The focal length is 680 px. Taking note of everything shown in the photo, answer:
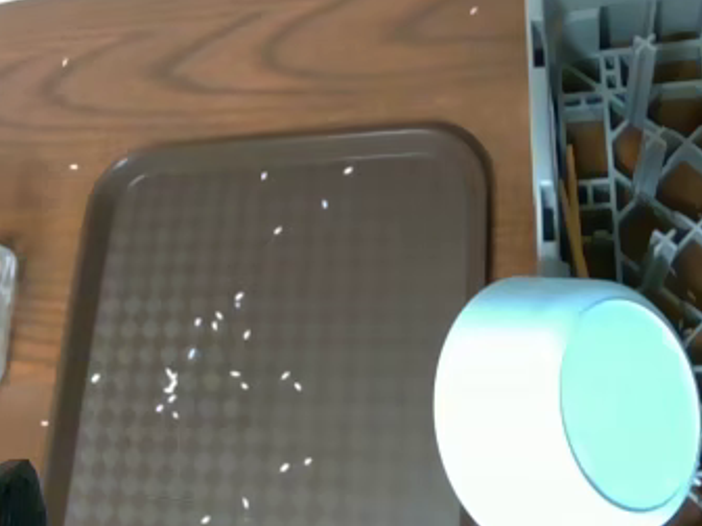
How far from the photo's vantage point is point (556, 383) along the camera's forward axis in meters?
0.24

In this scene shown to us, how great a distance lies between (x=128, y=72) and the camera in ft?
1.86

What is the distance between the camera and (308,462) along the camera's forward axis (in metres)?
0.43

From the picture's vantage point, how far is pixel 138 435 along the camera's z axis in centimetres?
47.0

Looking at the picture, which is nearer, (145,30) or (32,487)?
(32,487)

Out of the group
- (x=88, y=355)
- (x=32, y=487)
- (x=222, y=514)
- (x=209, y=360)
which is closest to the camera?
(x=32, y=487)

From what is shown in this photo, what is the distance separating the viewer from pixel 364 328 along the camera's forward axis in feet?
1.44

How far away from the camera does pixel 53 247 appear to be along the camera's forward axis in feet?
1.78

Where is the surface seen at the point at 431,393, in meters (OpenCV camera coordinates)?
(0.050, 0.080, 0.414)

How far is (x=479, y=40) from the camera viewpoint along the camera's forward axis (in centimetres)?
47.3

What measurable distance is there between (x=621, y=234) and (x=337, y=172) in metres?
0.19

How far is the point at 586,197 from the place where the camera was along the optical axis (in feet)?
1.34

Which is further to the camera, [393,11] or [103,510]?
[393,11]

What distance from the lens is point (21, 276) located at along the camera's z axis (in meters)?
0.54

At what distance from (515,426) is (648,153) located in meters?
0.20

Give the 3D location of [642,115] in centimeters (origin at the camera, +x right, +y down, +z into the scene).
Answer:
(17.6, -8.9, 39.9)

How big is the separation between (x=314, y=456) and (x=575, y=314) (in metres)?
0.23

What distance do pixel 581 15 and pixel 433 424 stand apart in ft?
0.85

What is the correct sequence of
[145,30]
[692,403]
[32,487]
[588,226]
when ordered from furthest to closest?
[145,30]
[588,226]
[692,403]
[32,487]

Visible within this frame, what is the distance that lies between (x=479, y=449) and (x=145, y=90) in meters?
0.43

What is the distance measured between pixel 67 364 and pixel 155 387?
0.249 feet

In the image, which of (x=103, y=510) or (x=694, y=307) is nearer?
(x=694, y=307)

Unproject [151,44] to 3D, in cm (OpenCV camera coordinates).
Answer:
(-16.3, -18.0, 56.8)
